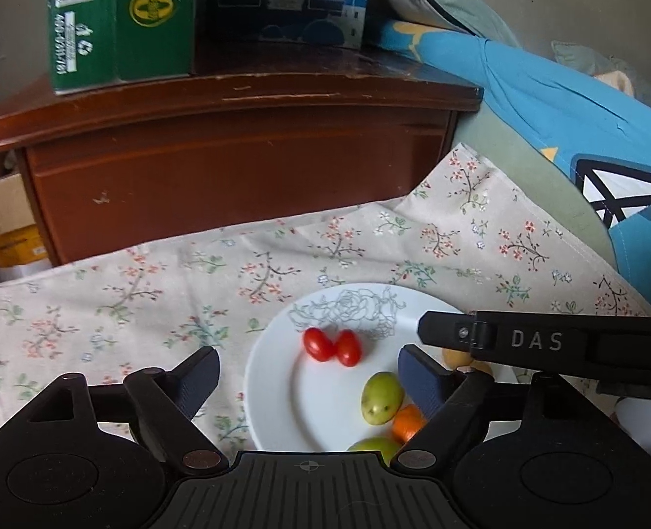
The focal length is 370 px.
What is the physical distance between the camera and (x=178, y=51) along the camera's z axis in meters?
0.221

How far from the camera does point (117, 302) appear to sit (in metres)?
0.282

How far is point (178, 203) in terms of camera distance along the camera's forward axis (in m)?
0.318

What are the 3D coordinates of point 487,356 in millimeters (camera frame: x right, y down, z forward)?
(62, 35, 127)

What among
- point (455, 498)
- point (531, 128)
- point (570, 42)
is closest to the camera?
point (455, 498)

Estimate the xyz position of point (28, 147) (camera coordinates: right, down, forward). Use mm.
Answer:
(-243, -97, 218)

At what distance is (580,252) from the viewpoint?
0.928ft

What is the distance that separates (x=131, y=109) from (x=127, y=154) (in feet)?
0.150

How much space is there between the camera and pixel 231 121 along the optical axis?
0.286m

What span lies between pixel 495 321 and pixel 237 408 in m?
0.179

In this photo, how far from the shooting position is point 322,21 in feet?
1.454

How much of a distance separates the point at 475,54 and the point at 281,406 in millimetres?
421

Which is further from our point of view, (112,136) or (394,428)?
(112,136)

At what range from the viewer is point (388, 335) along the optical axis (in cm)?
29.2

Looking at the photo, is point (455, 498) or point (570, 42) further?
point (570, 42)

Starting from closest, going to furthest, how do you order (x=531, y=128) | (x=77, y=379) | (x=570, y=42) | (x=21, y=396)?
(x=77, y=379), (x=21, y=396), (x=531, y=128), (x=570, y=42)

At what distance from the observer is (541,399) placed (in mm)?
76

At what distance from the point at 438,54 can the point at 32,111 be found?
0.455 meters

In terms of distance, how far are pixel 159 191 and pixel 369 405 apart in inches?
9.78

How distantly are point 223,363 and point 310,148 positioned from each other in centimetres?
21.1

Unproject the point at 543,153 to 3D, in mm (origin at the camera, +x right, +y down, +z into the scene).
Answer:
(218, -110, 307)

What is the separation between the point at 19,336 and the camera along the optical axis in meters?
0.233

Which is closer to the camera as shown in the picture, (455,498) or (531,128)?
(455,498)
